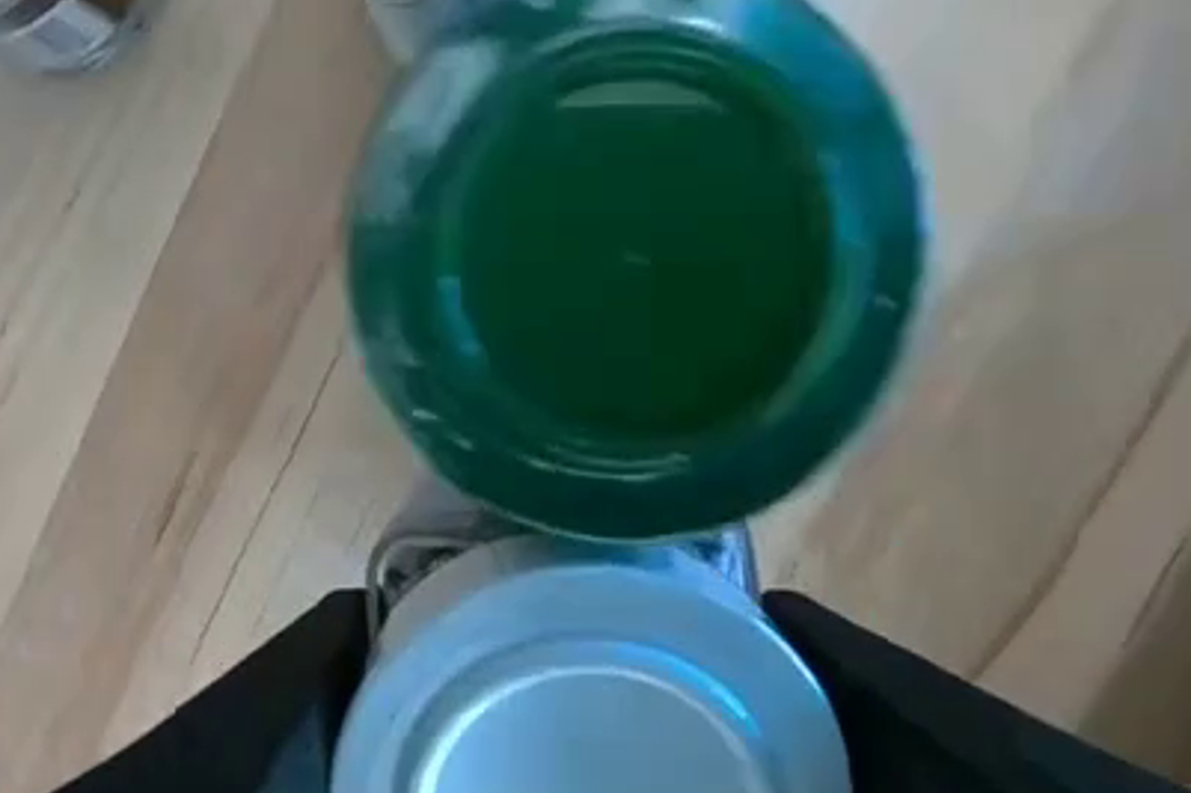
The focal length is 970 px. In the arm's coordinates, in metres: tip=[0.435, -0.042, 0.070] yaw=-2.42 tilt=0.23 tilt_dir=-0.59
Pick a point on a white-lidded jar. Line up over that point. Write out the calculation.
White-lidded jar: pixel (586, 791)
Spot straight below the gripper: (563, 631)
Gap right in the picture ≈ 0.001 m
Gap up in the picture ≈ -0.002 m
Picture right, in the arm's axes = (cos(yaw), sin(yaw)) = (cos(-2.42), sin(-2.42)) = (-0.751, -0.661)
Picture up, in the arm's axes = (-sin(yaw), cos(yaw)) = (0.661, -0.751)
Move = gap right * picture right + gap up * picture up = 0.001 * (-0.751, -0.661) + (-0.002) * (0.661, -0.751) = (-0.002, 0.001) m
Target = tip + move = (0.435, -0.042) + (-0.002, 0.001) = (0.433, -0.041) m
Length of the move = sqrt((-0.002)^2 + 0.001^2) = 0.002 m
Lined up before moving (within 0.02 m)? 0.002 < 0.02, so yes
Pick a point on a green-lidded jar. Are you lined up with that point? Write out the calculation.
Green-lidded jar: pixel (634, 242)
Spot straight below the gripper: (563, 631)
Gap right in the picture ≈ 0.004 m
Gap up in the picture ≈ 0.041 m
Picture right, in the arm's axes = (cos(yaw), sin(yaw)) = (cos(-2.42), sin(-2.42)) = (-0.751, -0.661)
Picture up, in the arm's axes = (-sin(yaw), cos(yaw)) = (0.661, -0.751)
Move = gap right * picture right + gap up * picture up = 0.004 * (-0.751, -0.661) + 0.041 * (0.661, -0.751) = (0.024, -0.033) m
Target = tip + move = (0.435, -0.042) + (0.024, -0.033) = (0.459, -0.075) m
Length of the move = sqrt(0.024^2 + (-0.033)^2) = 0.041 m
Lined up (within 0.02 m)? 0.041 >= 0.02, so no
